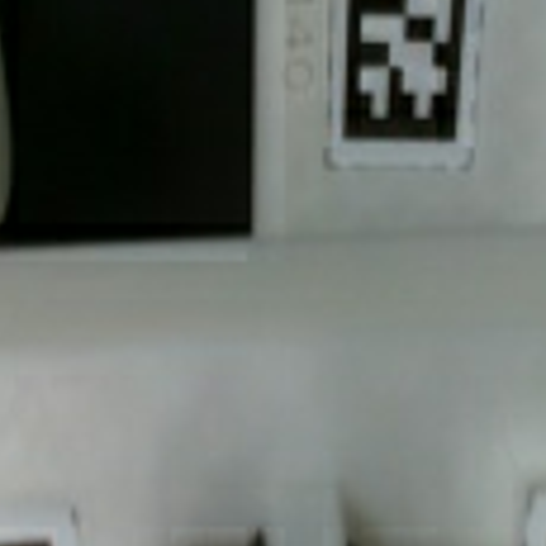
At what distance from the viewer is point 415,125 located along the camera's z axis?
0.420ft

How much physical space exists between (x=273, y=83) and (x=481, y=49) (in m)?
0.035

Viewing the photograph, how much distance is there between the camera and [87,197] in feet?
0.458

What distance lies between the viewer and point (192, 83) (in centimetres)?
13.7

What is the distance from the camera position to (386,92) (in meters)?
0.127

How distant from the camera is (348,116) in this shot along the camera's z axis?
0.417ft

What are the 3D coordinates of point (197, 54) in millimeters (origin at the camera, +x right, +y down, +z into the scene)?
(-14, -22, 136)

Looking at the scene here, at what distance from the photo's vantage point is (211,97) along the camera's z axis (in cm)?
13.8

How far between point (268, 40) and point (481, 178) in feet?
0.131

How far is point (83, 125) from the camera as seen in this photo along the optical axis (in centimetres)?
13.7

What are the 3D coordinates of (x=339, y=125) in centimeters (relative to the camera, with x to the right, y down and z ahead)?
(1.1, -1.4, 12.7)

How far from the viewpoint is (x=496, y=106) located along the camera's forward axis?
5.06 inches

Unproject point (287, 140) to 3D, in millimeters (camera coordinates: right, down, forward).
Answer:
(2, -13, 127)

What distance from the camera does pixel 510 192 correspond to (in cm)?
13.2

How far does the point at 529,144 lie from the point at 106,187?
0.076 metres
